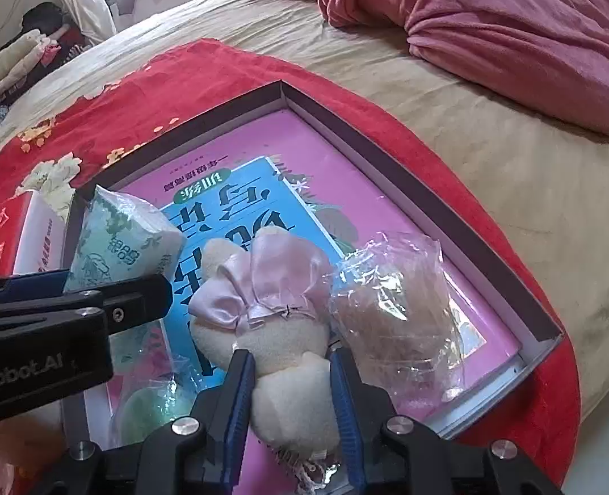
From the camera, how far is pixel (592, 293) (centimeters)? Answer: about 16 centimeters
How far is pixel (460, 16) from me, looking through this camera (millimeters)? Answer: about 267 millimeters
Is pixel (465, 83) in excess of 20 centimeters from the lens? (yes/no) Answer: yes
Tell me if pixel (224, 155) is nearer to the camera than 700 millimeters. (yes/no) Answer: yes
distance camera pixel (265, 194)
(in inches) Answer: about 10 inches
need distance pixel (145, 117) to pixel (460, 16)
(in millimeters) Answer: about 398 millimeters
